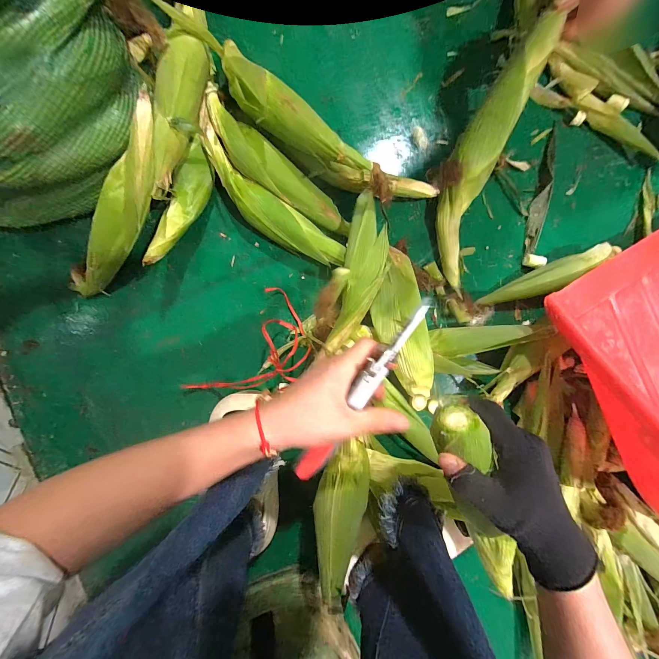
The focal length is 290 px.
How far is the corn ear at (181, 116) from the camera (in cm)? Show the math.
Edge pixels: (191, 36), (153, 197)
Physical span ≈ 26.1 cm
Apparent span = √((191 − 153)² + (197 − 36)²) = 165 px
Depth = focal length × physical span ÷ apparent span = 290 × 26.1 ÷ 165 = 45.9 cm
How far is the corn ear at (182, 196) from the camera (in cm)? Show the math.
Edge pixels: (198, 138), (151, 264)
Physical span ≈ 22.0 cm
Apparent span = √((198 − 151)² + (264 − 138)²) = 134 px
Depth = focal length × physical span ÷ apparent span = 290 × 22.0 ÷ 134 = 47.6 cm
